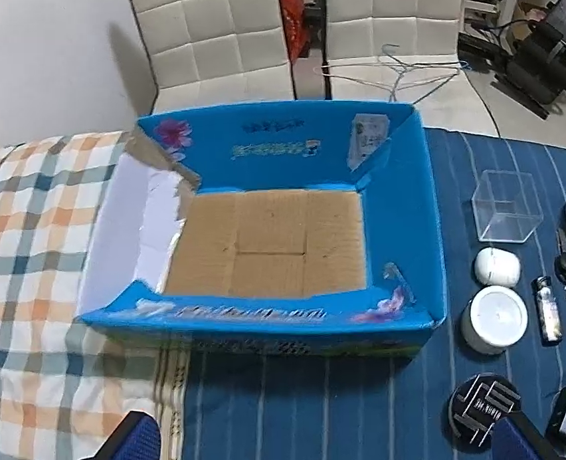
**Question:** How much distance separates the camera from the spot at (x=499, y=255) (centimeters)? Format: JSON
**Answer:** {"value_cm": 42.3}

**Question:** I want to know how far the spot at (x=63, y=374) is from the camera. Use centimeters. Format: JSON
**Answer:** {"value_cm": 43.4}

**Question:** So how far away from us is the spot at (x=167, y=315) in this picture (centimeters)? Format: JSON
**Answer:** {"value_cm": 36.9}

**Question:** Work out which of the spot at (x=96, y=389) and the spot at (x=480, y=169) is closer to the camera. Format: JSON
**Answer:** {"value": "spot at (x=96, y=389)"}

